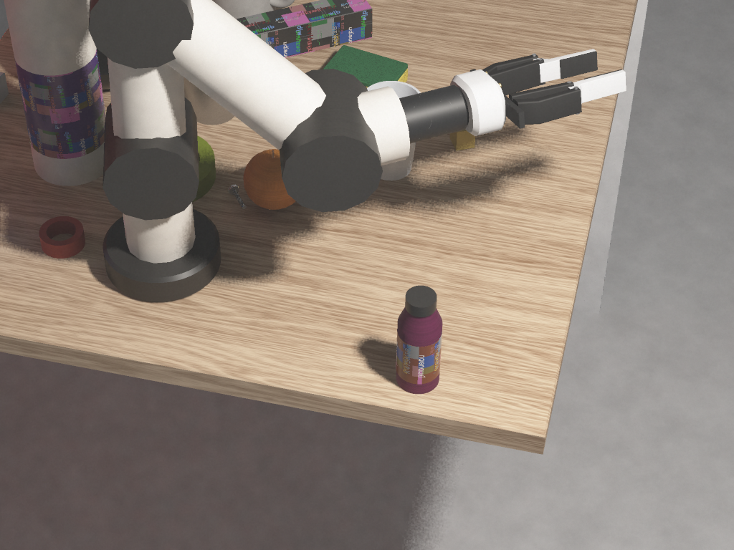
Report the point-to-point distance between the point at 244,341 and the box at 312,26. Answer: 0.50 m
What's the z-distance of the bottle at 418,341 from the camera? Answer: 1.51 m
Work out how far the point at 244,341 is from the camera's viewpoint. Answer: 1.61 m
Quick one: the box at 312,26 nearer the lens than the point at 130,251? (yes/no) Answer: no
From the camera's point of view, is the point at 715,182 or the point at 280,23 farther away? Answer: the point at 715,182
